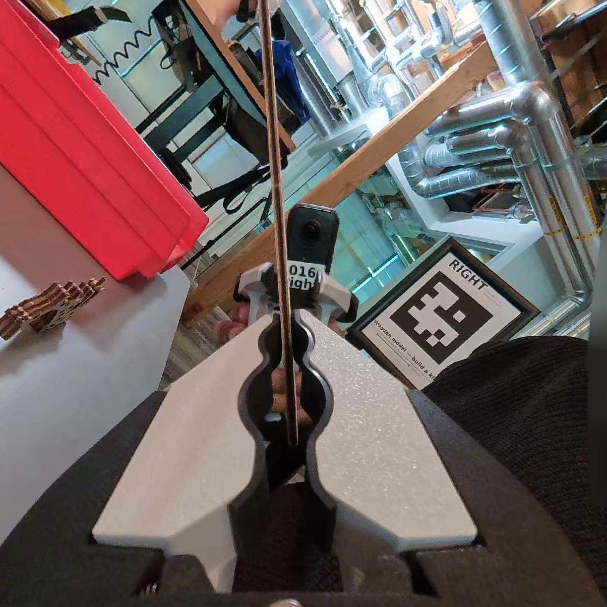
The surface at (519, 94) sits 241.9 centimetres from the camera.
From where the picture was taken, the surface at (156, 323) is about 41.9 centimetres away.
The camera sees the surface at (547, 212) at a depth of 282.5 centimetres.
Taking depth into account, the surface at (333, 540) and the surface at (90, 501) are 4.4 centimetres apart.
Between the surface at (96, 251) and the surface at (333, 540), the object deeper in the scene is the surface at (96, 251).
